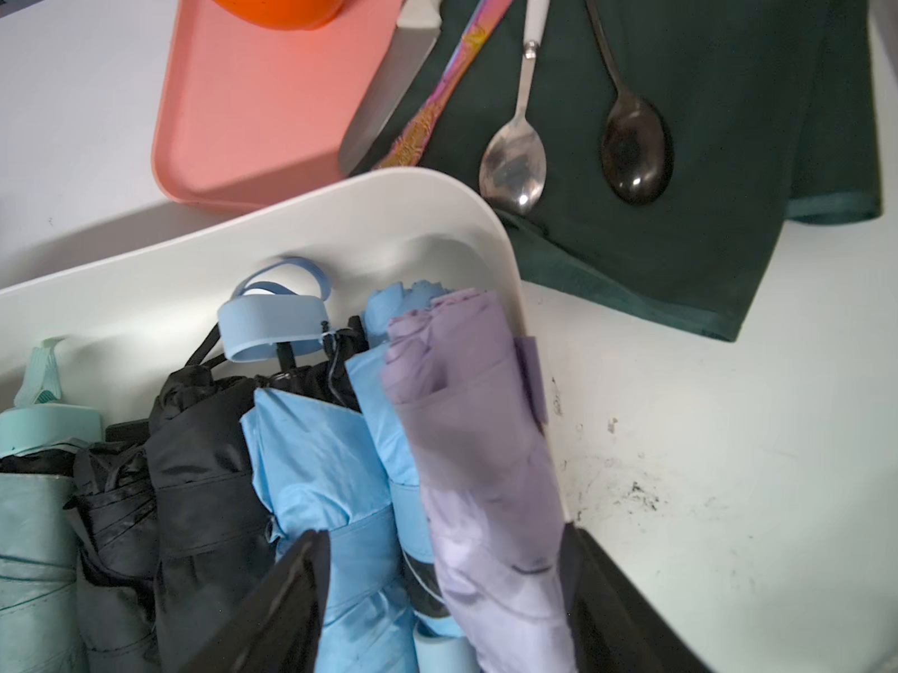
how much sideways and how much vertical for the gripper to target the storage box at (x=193, y=279)
[1] right 14.1 cm, then up 1.8 cm
[2] left 14.1 cm, then up 1.8 cm
-> [2]
What's the sideways correction so the jaws line up with the lilac umbrella at (x=483, y=466)?
-> Right 1.3 cm
What forward advance puts the fingertips level with the storage box at (x=193, y=279)?
[1] 30.1 cm
[2] 13.8 cm
[3] 44.6 cm
[4] 20.4 cm
-> [2]
